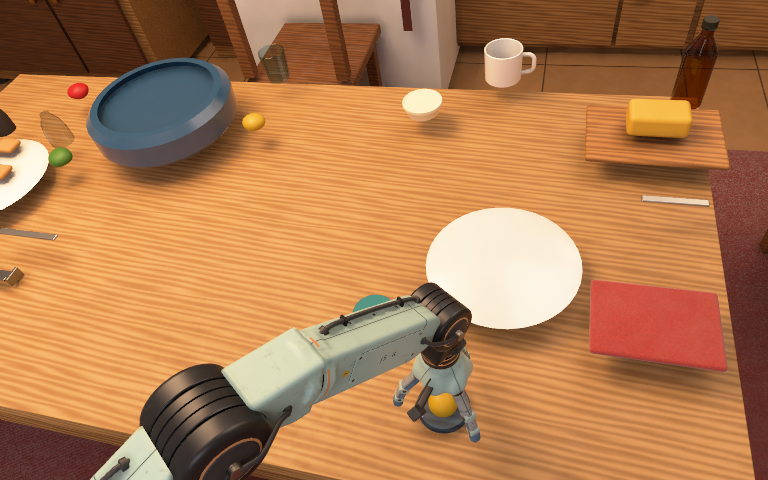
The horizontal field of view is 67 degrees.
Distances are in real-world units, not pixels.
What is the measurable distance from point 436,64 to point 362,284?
1.680m

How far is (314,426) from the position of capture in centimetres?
105.9

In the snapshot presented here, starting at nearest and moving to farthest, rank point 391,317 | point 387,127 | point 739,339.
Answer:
point 391,317 < point 387,127 < point 739,339

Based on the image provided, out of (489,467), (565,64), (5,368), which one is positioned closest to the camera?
(489,467)

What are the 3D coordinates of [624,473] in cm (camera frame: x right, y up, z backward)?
(39.0, -37.9, -93.8)

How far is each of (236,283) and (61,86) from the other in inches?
46.79

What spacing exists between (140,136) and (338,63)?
37.05 inches

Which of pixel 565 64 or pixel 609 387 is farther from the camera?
pixel 565 64

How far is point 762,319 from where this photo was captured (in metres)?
1.860

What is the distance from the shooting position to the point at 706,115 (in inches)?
53.43

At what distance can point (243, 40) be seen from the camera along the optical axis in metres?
2.219

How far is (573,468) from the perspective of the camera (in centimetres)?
95.3

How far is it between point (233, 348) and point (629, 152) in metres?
0.971

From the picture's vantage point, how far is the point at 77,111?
1853mm

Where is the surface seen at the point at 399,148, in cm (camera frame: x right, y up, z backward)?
(4.1, 24.2, -153.1)

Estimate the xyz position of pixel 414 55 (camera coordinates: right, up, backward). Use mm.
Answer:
(139, 841, -2636)

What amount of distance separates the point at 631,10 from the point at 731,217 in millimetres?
1132

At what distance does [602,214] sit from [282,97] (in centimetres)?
99.4

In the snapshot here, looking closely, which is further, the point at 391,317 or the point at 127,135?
the point at 127,135

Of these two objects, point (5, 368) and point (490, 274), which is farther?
point (5, 368)

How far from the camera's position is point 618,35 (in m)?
2.790

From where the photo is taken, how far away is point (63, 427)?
1.272 metres

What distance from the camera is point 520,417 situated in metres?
1.020
